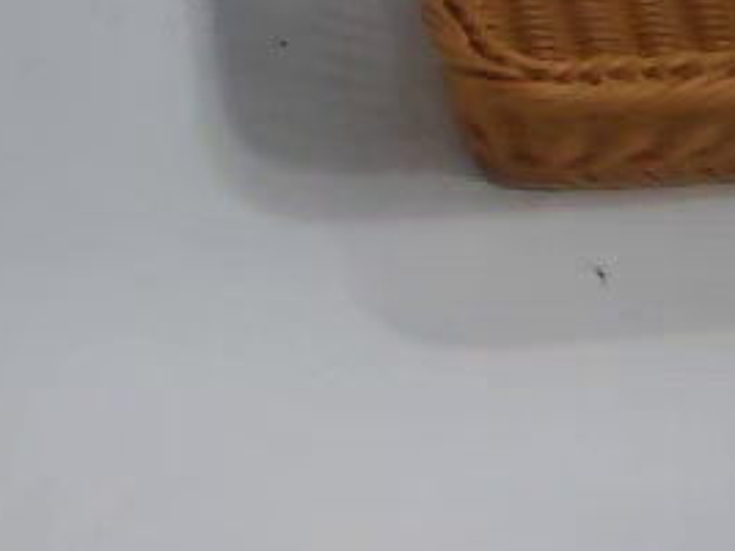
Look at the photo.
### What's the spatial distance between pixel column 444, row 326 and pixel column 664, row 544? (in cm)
Approximately 8.6 centimeters.

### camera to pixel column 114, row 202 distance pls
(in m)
Approximately 0.423 meters.

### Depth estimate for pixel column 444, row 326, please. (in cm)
Approximately 40.5 centimeters.

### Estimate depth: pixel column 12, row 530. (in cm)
Approximately 35.5 centimeters.

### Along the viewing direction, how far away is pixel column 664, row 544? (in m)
Approximately 0.369 meters.

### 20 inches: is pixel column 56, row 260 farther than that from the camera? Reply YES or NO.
NO.

